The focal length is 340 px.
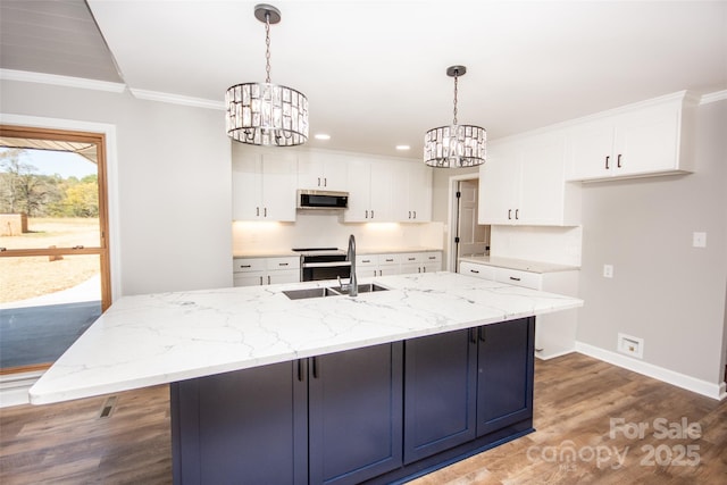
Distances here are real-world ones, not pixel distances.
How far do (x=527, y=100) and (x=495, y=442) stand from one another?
8.50ft

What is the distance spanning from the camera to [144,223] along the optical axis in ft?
9.29

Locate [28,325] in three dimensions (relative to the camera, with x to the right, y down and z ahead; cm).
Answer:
(-280, 69, 286)

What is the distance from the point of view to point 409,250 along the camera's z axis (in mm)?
5266

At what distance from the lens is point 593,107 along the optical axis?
2992mm

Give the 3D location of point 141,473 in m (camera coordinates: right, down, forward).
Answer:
(-1.22, 1.26, 1.87)

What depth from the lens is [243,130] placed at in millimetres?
1677

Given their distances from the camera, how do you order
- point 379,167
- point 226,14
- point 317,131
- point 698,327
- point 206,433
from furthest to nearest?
1. point 379,167
2. point 317,131
3. point 698,327
4. point 226,14
5. point 206,433

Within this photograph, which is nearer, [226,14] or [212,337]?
[212,337]

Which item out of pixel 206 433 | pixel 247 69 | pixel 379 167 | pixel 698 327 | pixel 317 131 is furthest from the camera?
pixel 379 167

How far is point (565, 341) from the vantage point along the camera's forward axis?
11.7 feet

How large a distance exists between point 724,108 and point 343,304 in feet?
10.7

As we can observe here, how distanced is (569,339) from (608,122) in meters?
2.17

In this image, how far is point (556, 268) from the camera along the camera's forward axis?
3480 mm

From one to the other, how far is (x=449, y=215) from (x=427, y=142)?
10.2 ft

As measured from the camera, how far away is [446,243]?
17.5 feet

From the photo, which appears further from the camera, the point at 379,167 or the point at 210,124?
the point at 379,167

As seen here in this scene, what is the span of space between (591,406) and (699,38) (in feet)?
8.05

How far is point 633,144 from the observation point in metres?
2.92

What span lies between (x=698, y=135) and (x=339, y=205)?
11.9 feet

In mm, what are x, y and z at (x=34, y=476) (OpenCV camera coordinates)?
(-1780, 1267, 1851)

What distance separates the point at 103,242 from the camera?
2.88 metres

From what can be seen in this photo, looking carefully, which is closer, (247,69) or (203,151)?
(247,69)
